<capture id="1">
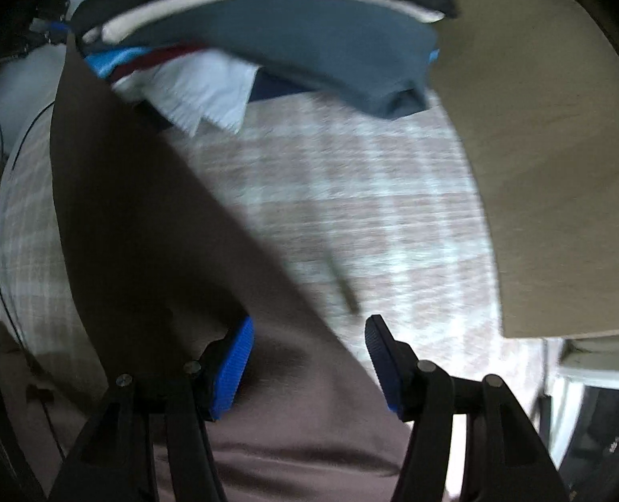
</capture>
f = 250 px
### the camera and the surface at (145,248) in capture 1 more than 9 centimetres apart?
yes

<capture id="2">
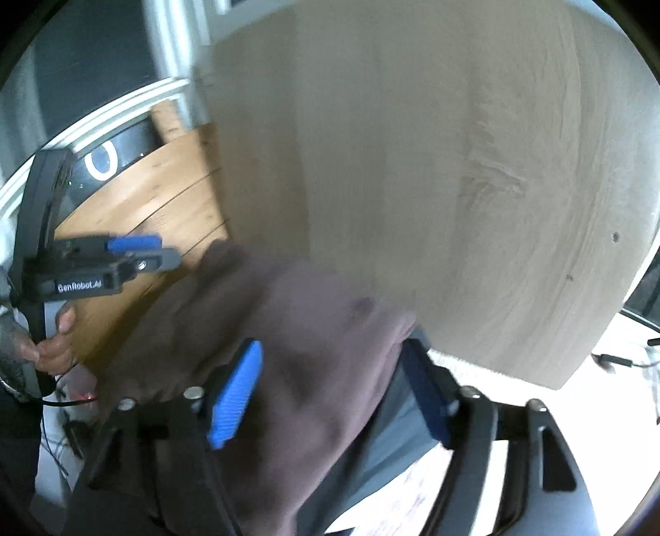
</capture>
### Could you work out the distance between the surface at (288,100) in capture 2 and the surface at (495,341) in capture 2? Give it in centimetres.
Roughly 35.5 centimetres in a straight line.

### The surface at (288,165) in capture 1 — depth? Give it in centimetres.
It's 15.1 centimetres away.

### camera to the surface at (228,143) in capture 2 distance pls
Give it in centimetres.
The surface at (228,143) in capture 2 sits about 28.5 centimetres away.

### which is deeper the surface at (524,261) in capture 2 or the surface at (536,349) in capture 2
The surface at (536,349) in capture 2 is further away.

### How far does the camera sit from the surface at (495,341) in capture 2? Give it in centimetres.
I'd estimate 24.5 centimetres.

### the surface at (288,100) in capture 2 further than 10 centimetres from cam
yes

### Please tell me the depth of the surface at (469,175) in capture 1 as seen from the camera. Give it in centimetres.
16.3 centimetres, roughly.

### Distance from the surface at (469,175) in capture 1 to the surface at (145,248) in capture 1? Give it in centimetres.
They're about 24.2 centimetres apart.

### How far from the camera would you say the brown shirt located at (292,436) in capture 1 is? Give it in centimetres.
I'd estimate 11.8 centimetres.

